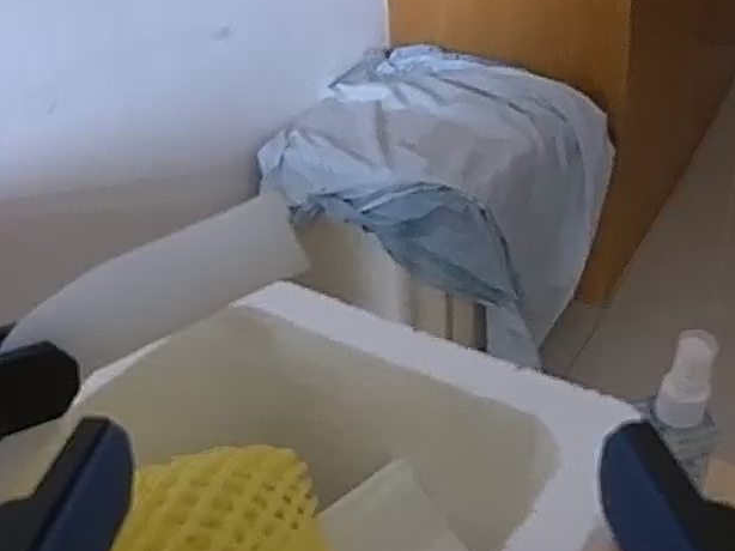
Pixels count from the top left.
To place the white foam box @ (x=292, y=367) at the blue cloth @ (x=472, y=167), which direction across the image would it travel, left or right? right
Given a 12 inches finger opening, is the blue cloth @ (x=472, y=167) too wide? yep
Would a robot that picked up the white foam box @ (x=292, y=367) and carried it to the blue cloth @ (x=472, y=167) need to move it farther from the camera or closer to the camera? farther
